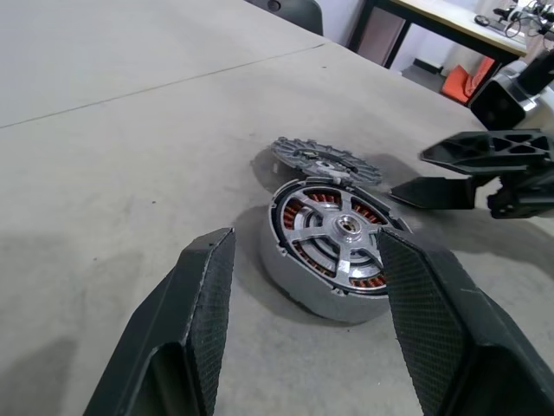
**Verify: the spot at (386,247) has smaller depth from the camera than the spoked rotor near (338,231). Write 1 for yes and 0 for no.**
1

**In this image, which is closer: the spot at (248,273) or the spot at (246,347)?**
The spot at (246,347)

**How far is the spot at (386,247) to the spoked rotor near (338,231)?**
0.061 m

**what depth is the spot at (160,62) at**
0.302 m

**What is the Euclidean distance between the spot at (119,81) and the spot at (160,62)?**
0.058 m

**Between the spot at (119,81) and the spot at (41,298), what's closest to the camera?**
The spot at (41,298)

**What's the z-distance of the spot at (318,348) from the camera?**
0.142 m

